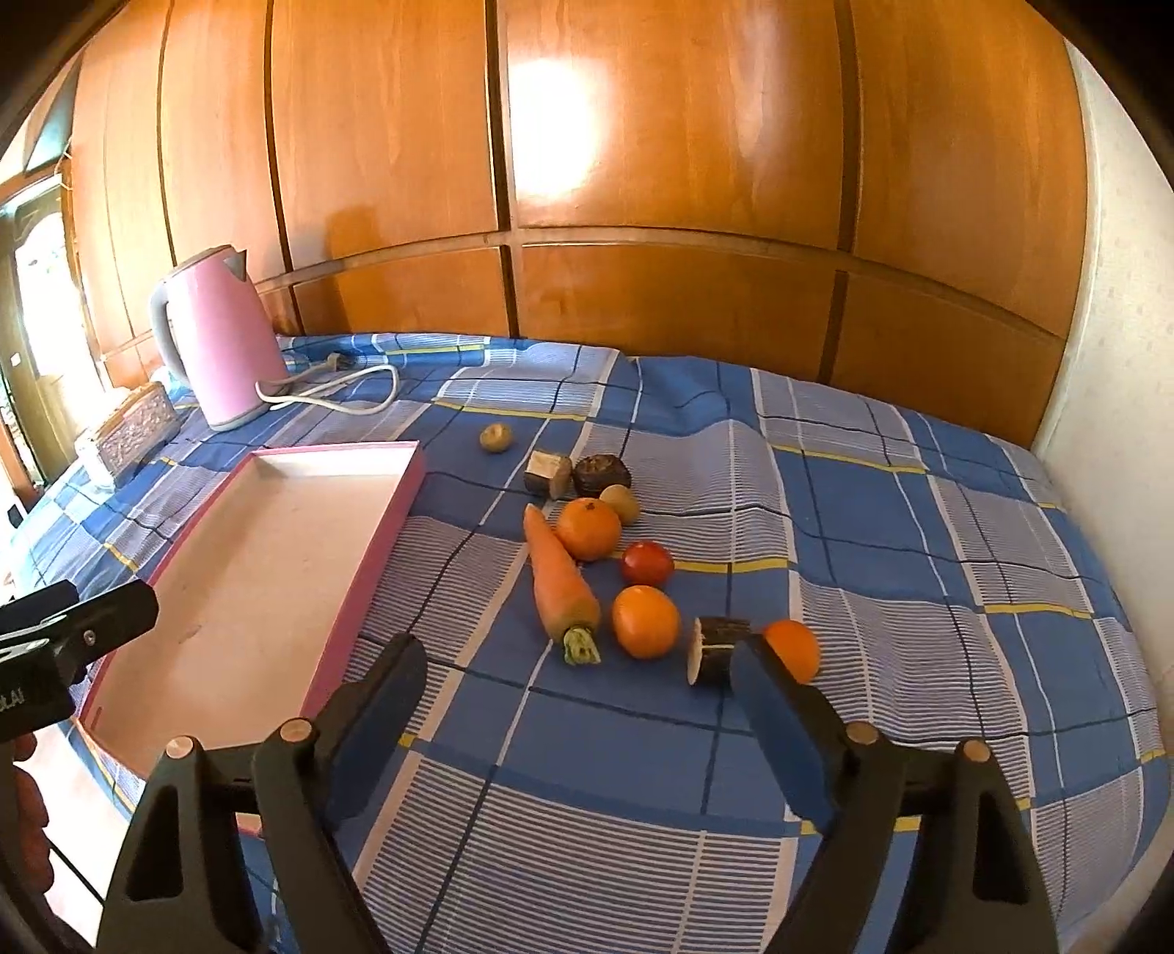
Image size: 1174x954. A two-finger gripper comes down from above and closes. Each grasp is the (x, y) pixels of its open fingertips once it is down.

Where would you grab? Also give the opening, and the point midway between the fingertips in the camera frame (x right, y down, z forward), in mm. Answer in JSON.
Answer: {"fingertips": [[513, 574], [610, 586]], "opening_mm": 57, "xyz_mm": [-9, 40, 258]}

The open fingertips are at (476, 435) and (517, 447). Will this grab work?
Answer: Yes

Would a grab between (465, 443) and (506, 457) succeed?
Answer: No

